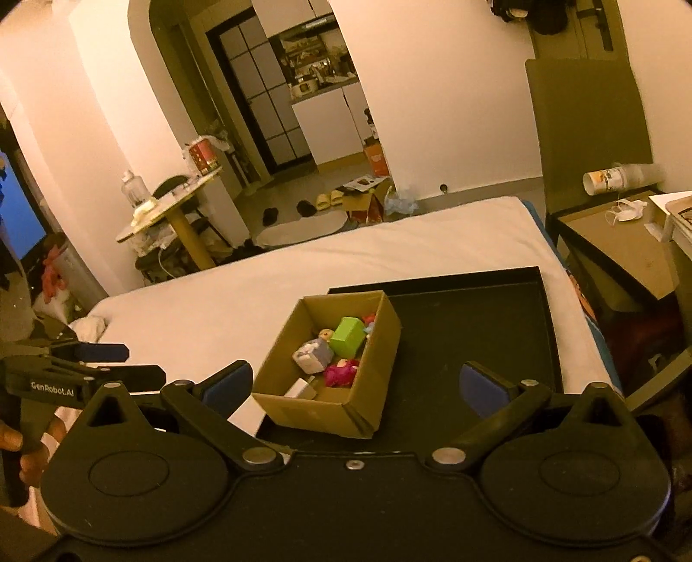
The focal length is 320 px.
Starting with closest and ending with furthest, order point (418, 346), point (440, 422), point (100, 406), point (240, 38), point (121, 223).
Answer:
point (100, 406), point (440, 422), point (418, 346), point (121, 223), point (240, 38)

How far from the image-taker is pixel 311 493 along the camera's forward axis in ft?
0.153

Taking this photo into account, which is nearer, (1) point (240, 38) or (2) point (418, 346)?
(2) point (418, 346)

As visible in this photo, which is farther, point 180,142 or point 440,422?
point 180,142

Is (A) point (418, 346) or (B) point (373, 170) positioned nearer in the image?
(A) point (418, 346)

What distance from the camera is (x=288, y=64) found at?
2.582m

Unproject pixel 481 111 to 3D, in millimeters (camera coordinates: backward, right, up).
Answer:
(-1382, 648, 893)

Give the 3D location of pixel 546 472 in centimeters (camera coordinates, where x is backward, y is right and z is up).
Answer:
(-4.5, 3.6, -3.5)

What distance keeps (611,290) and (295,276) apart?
719 mm

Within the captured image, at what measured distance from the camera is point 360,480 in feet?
0.164

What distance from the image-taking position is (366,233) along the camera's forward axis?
84.6 cm

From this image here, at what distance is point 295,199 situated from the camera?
2.550 metres

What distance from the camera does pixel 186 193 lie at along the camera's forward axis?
1.059 meters

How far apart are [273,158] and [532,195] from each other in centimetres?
277.3

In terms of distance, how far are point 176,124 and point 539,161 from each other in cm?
216.7

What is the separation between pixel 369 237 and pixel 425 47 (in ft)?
3.695

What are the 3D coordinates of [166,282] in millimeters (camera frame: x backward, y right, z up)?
(-1123, -744, 12)

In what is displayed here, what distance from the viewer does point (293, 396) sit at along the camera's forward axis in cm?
45.4

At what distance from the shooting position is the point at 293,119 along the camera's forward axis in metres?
3.010

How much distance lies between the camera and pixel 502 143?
1.475 metres

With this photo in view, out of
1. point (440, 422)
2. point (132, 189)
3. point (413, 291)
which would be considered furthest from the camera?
point (132, 189)

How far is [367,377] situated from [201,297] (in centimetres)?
71.8

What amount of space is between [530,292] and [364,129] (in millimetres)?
2506
